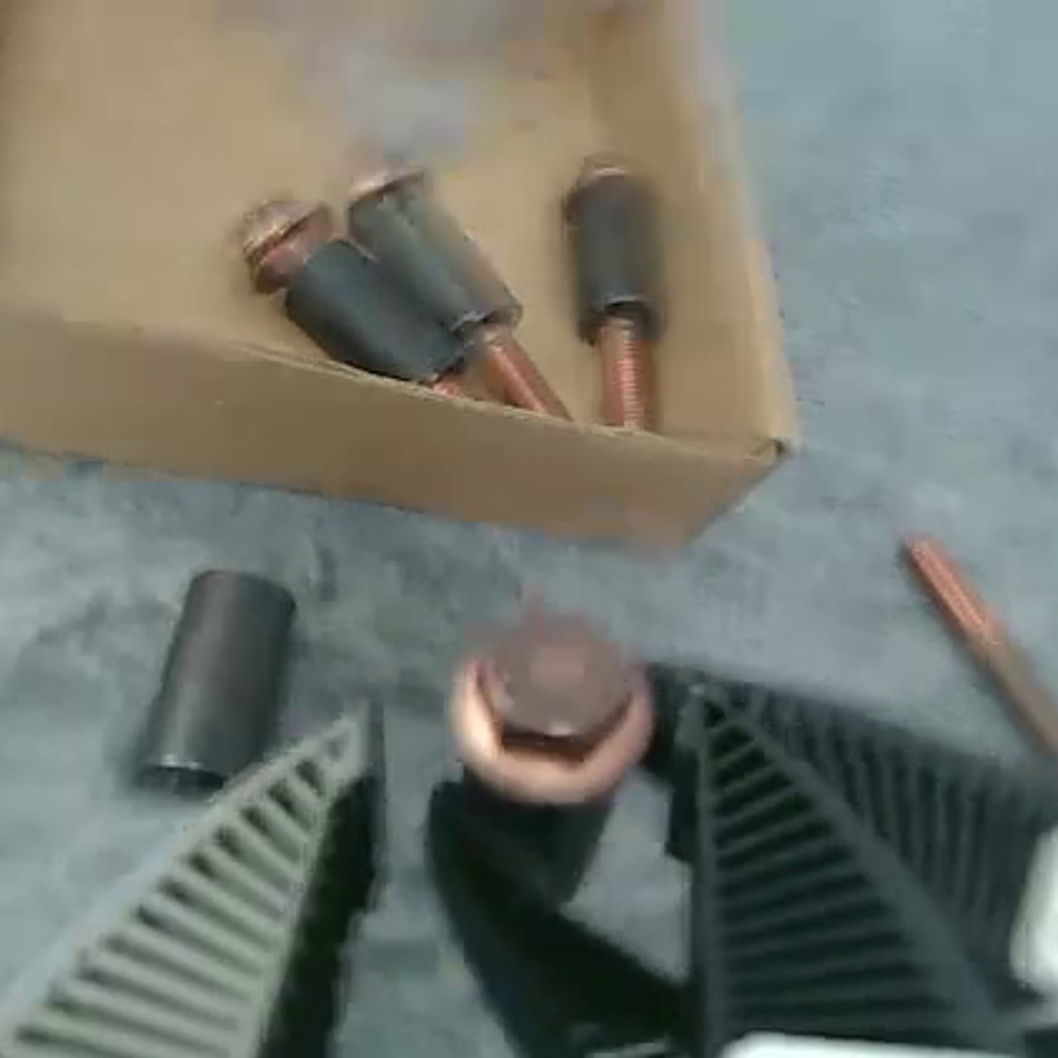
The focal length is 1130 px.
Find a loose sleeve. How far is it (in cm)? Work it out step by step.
Pixel: (216, 680)
Edges: (186, 795), (261, 574)
Size in pixels = sqrt((261 - 186)**2 + (795 - 574)**2) = 233 px
Real size ~ 3.2 cm
Depth = focal length * real size / size in pixels = 1130 * 3.2 / 233 = 15.5 cm
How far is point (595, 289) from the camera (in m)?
0.202
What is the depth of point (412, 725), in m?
0.170
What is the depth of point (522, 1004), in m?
0.095
